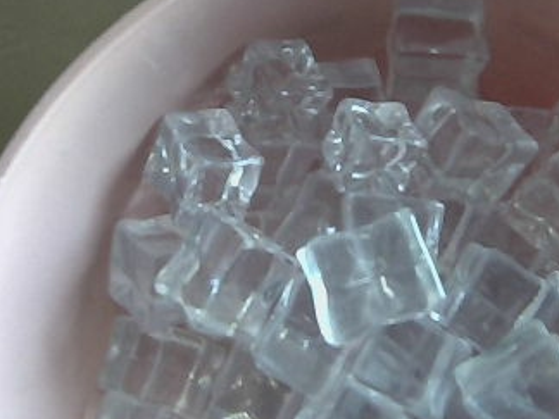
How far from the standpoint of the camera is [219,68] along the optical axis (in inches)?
7.84

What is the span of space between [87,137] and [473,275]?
97 millimetres

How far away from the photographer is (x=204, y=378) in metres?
0.20

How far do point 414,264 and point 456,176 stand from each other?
1.25 inches

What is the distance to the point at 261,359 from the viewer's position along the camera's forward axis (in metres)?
0.19

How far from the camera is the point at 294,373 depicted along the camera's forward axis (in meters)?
0.19

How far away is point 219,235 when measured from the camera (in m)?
0.19

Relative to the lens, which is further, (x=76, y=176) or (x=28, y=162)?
(x=76, y=176)

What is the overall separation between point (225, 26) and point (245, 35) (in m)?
0.01

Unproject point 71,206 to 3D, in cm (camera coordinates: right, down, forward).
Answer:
(-4.8, -0.1, 18.7)

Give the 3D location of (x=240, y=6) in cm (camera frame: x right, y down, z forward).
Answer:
(-0.9, -4.5, 17.5)

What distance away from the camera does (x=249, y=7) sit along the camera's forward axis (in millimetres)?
177

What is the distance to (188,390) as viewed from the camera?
0.21m

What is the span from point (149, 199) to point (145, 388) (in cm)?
4.8

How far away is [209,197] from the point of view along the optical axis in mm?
199

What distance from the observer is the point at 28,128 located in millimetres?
158

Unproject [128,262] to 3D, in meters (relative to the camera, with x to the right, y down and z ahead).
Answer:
(-0.038, 0.013, 0.206)

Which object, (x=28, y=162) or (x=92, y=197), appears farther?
(x=92, y=197)

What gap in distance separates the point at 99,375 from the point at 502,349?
10.3cm

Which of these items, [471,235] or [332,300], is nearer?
[332,300]

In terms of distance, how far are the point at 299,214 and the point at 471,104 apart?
5.1 cm
